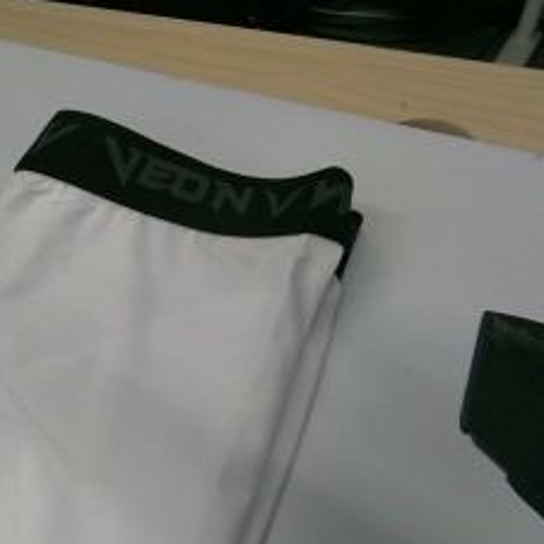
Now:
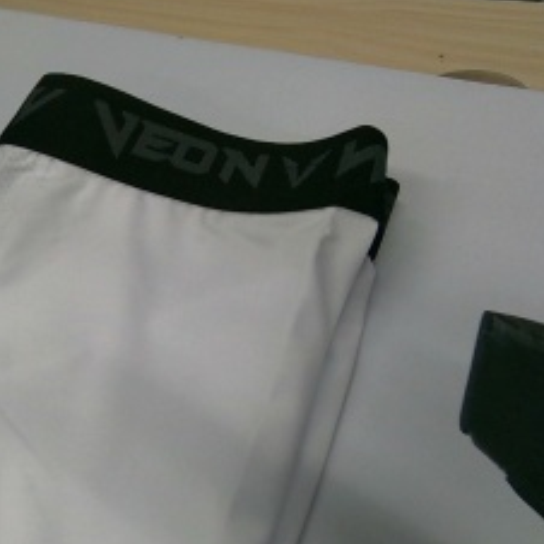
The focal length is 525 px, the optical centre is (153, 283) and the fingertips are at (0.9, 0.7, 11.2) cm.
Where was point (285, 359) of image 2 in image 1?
[264, 361]
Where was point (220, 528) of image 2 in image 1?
[202, 516]
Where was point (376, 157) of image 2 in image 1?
[343, 193]
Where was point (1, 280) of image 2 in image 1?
[19, 289]
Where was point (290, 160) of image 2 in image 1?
[271, 193]
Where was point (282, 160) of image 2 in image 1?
[265, 192]
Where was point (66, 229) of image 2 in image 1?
[77, 246]
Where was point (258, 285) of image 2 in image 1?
[243, 298]
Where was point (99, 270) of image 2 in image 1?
[106, 282]
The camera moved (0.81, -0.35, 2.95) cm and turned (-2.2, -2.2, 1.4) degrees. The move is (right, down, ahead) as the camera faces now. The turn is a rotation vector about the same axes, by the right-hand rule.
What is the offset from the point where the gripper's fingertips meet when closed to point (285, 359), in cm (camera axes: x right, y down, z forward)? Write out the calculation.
In image 1: (264, 361)
Lens distortion: small
With the camera's turn undone = (264, 361) rotated by (2.2, 2.2, -1.4) degrees = (286, 338)
Shift in y = 338 − 359 = -21 px
Pixels from centre = 338 − 283 = 55 px
Depth = (focal length × move down − pixels from centre × move ahead) ÷ shift = (525 × (-0.35) − 55 × 2.95) ÷ (-21) = (-183.75 − 162.25) ÷ (-21) = -346 ÷ (-21) = 16.5 cm
Right of the camera = (x − centre x) × depth ÷ focal length = (285 − 153) × 16.5 ÷ 525 = 4.1 cm
Down from the camera = (y − centre y) × depth ÷ focal length = (359 − 283) × 16.5 ÷ 525 = 2.4 cm
Offset = (right, down, depth) − fingertips = (4.1, 2.4, 16.5) − (0.9, 0.7, 11.2) = (3.2, 1.7, 5.3) cm
Between the fingers? no
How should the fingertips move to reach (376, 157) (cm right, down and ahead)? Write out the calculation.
In image 1: (343, 193)
Lens distortion: small, but the parallax is too slight for a reliable depth
Estimated depth ≈ 16.6 cm
Right of the camera = (x − centre x) × depth ÷ focal length = (376 − 153) × 16.6 ÷ 525 = 7.1 cm
Down from the camera = (y − centre y) × depth ÷ focal length = (157 − 283) × 16.6 ÷ 525 = -4.0 cm
Offset = (right, down, depth) − fingertips = (7.1, -4.0, 16.6) − (0.9, 0.7, 11.2) = (6.2, -4.7, 5.4) cm
Between the fingers? no
